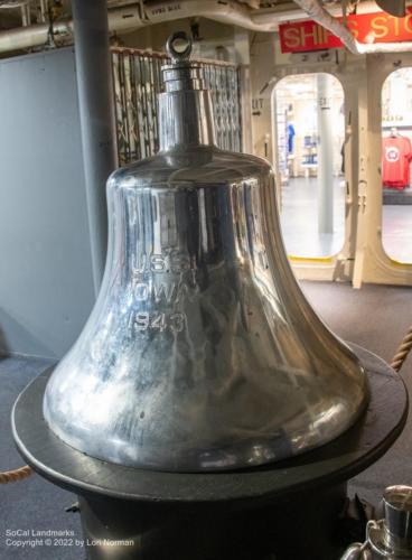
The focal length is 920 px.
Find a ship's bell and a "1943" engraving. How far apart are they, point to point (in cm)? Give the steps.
Ship's bell: at (198, 316), depth ≈ 178.7 cm
"1943" engraving: at (157, 322), depth ≈ 180.2 cm
Offset in the image plane ≈ 8.2 cm
Depth offset = 180.2 − 178.7 = 1.5 cm
Total distance = √(offset in the image plane² + depth offset²) = √(8.2² + 1.5²) = 8.3 cm
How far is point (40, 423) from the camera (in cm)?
193.5
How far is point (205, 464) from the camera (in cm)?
171.0
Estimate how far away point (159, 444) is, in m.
1.723
